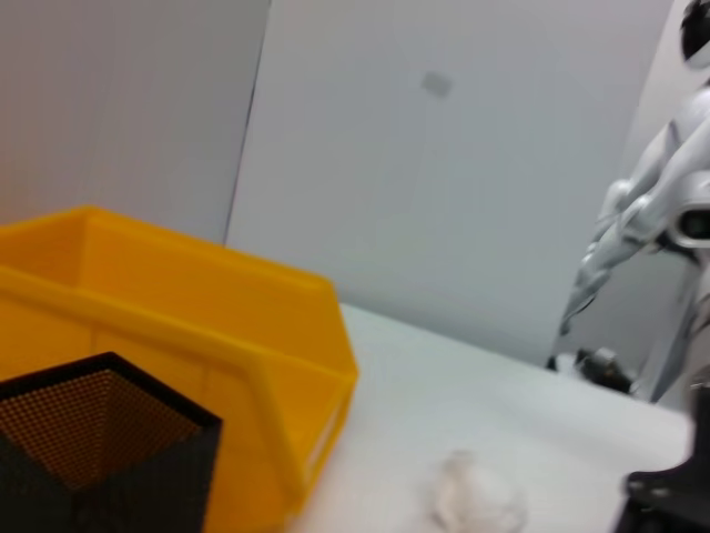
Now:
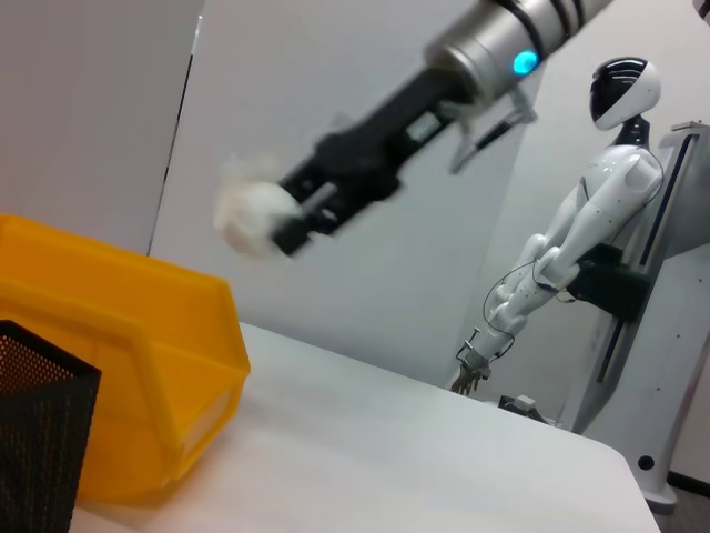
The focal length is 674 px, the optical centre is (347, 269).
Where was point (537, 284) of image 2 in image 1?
[622, 237]
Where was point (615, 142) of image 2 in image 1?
[706, 83]
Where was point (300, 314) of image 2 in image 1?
[389, 291]
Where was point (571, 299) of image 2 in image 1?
[657, 249]
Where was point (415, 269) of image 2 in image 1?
[515, 241]
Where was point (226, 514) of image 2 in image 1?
out of view
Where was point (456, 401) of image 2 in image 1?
[566, 387]
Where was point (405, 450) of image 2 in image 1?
[523, 452]
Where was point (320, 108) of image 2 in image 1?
[409, 67]
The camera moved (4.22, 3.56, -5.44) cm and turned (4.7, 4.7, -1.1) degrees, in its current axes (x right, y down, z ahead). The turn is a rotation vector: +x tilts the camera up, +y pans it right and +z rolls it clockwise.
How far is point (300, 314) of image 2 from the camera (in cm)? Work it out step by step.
Match in image 1: (389, 291)
Lens distortion: small
Without the rotation = (389, 291) rotated by (-4.7, -4.7, 1.1) degrees = (333, 347)
Parallax in x = 333 - 300 = 33 px
Pixels from centre = 333 - 347 = -14 px
Depth = (focal length * move right - pixels from centre * move ahead) / parallax = (674 * 4.22 - (-14) * (-5.44)) / 33 = (2844.28 - 76.16) / 33 = 2768.12 / 33 = 83.9 cm
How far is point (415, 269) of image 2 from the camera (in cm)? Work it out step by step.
Match in image 1: (515, 241)
Lens distortion: small
Without the rotation = (515, 241) rotated by (-4.7, -4.7, 1.1) degrees = (457, 299)
Parallax in x = 457 - 415 = 42 px
Pixels from centre = 457 - 347 = 110 px
Depth = (focal length * move right - pixels from centre * move ahead) / parallax = (674 * 4.22 - 110 * (-5.44)) / 42 = (2844.28 - (-598.4)) / 42 = 3442.68 / 42 = 82.0 cm
